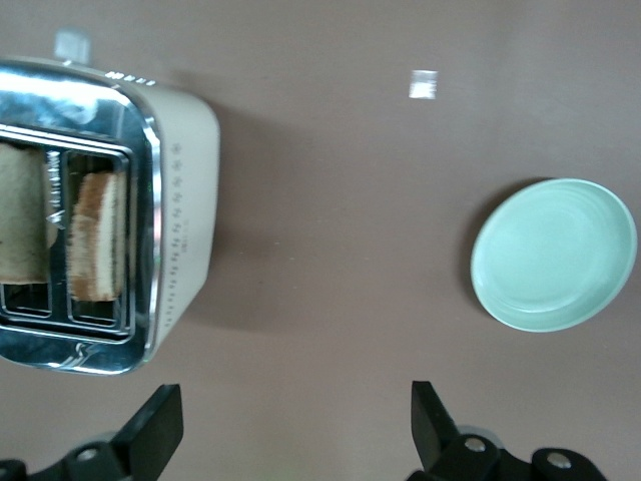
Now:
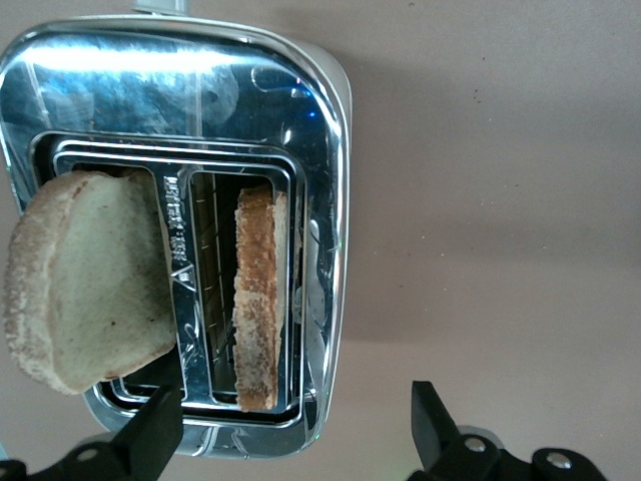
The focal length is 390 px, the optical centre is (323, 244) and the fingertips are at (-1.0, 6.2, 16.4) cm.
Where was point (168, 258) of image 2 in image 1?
[47, 207]
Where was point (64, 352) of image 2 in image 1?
out of view
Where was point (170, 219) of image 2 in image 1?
[49, 180]
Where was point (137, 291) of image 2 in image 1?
[23, 228]
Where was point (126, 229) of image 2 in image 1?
[21, 184]
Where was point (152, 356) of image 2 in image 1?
[29, 280]
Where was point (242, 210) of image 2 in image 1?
[92, 174]
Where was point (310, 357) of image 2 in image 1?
[139, 288]
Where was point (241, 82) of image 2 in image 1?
[100, 103]
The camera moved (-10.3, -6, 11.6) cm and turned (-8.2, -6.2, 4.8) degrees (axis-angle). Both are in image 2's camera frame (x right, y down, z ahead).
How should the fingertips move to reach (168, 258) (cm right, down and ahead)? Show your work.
Same point in image 1: (47, 207)
Lens distortion: small
Corrected for the turn = (47, 207) rotated by (8.2, 6.2, -4.8) degrees = (97, 175)
Disparity in y = 175 − 258 = -83 px
Pixels from centre = 175 − 244 = -69 px
Depth = (focal length × move down − pixels from centre × move ahead) ÷ disparity = (390 × (-6) − (-69) × 11.6) ÷ (-83) = (-2340 − (-800.4)) ÷ (-83) = -1539.6 ÷ (-83) = 18.5 cm
Right of the camera = (x − centre x) × depth ÷ focal length = (168 − 323) × 18.5 ÷ 390 = -7.4 cm
Down from the camera = (y − centre y) × depth ÷ focal length = (258 − 244) × 18.5 ÷ 390 = 0.7 cm
From the fingertips = (right, down, depth) − fingertips = (-7.4, 0.7, 18.5) − (-1.0, 6.2, 16.4) = (-6.4, -5.5, 2.1) cm
Between the fingers? no
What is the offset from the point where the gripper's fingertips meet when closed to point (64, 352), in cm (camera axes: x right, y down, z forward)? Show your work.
Same point in image 1: out of view, so can't triangulate
Depth by eye ≈ 15.5 cm
Right of the camera = (x − centre x) × depth ÷ focal length = (64 − 323) × 15.5 ÷ 390 = -10.3 cm
Down from the camera = (y − centre y) × depth ÷ focal length = (352 − 244) × 15.5 ÷ 390 = 4.3 cm
From the fingertips = (right, down, depth) − fingertips = (-10.3, 4.3, 15.5) − (-1.0, 6.2, 16.4) = (-9.3, -1.9, -0.9) cm
Between the fingers? no
